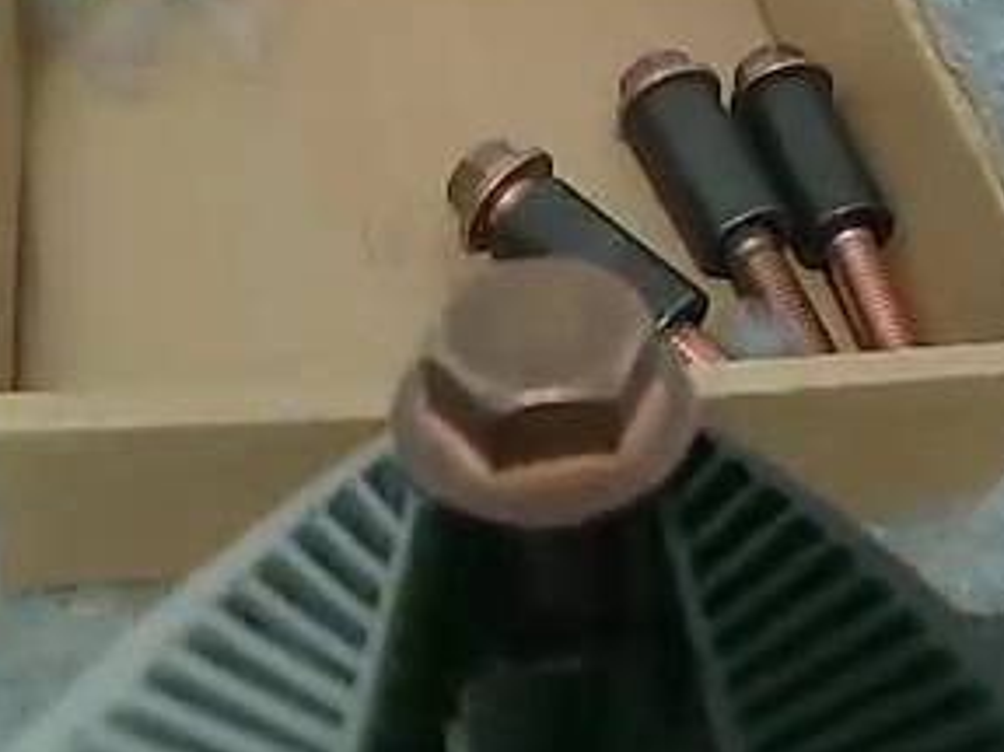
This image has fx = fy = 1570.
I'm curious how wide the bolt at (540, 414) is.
About 20 mm across.

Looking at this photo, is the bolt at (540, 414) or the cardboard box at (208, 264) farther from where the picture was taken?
It's the cardboard box.

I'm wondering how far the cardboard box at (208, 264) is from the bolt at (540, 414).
Around 186 mm.

